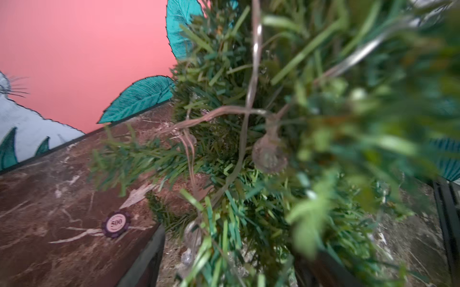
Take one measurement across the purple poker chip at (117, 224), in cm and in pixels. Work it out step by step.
True span ≈ 3.9 cm
Edge pixels: (109, 214), (123, 232)
Apparent span = √((123 - 109)² + (232 - 214)²) = 23 px
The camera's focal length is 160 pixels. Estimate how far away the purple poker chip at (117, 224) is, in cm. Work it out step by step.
Distance = focal length × true span / apparent span = 160 × 3.9 / 23 = 27.1 cm
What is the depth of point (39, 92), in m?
0.30
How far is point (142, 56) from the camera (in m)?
0.42
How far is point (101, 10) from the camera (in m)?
0.32
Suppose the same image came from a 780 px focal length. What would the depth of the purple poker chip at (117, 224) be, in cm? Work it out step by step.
Distance = focal length × true span / apparent span = 780 × 3.9 / 23 = 132.3 cm
